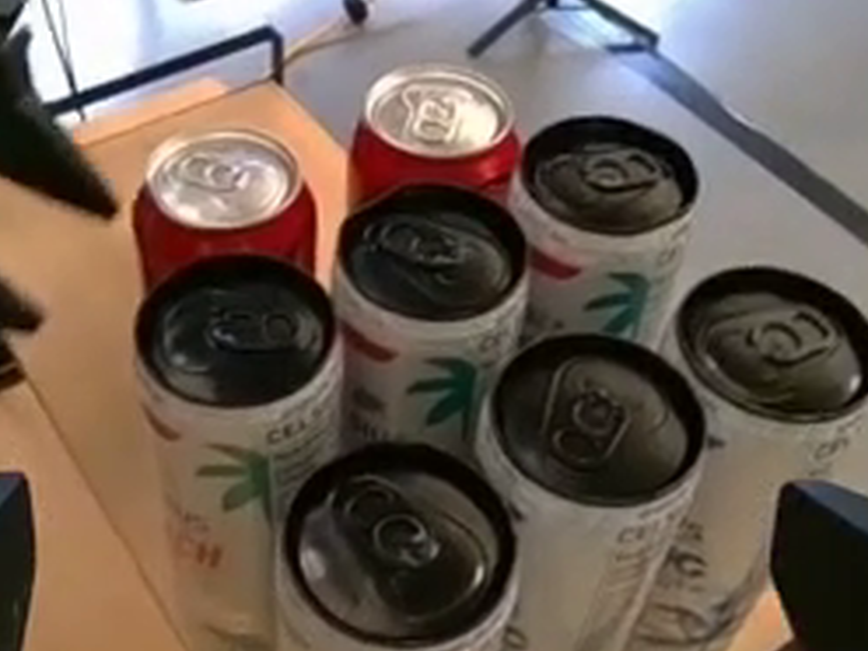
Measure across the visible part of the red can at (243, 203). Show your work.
True size ≈ 6.2 cm
Edge pixels: (133, 213), (314, 198)
Apparent size = √((314 − 133)² + (213 − 198)²) = 182 px
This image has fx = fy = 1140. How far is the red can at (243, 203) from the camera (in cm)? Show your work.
Depth = focal length × true size / apparent size = 1140 × 6.2 / 182 = 38.8 cm
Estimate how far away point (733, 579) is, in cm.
34.2
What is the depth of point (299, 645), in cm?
26.8
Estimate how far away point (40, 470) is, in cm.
63.4
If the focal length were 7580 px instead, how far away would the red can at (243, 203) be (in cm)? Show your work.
Depth = focal length × true size / apparent size = 7580 × 6.2 / 182 = 258.2 cm
